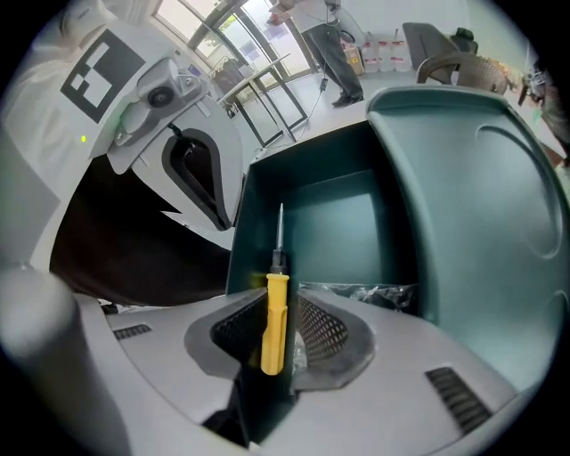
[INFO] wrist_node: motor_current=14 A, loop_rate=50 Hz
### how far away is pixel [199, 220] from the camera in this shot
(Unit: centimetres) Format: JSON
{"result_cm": 11.1}

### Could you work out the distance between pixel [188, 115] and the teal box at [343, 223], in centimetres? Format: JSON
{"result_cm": 16.8}

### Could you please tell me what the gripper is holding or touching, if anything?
A yellow-handled screwdriver

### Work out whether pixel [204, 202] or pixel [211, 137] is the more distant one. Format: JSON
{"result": "pixel [204, 202]"}

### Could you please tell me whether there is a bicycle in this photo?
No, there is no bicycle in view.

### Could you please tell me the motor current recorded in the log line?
14 A

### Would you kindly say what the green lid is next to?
The open green box

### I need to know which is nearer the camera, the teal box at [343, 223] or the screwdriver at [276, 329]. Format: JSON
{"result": "screwdriver"}

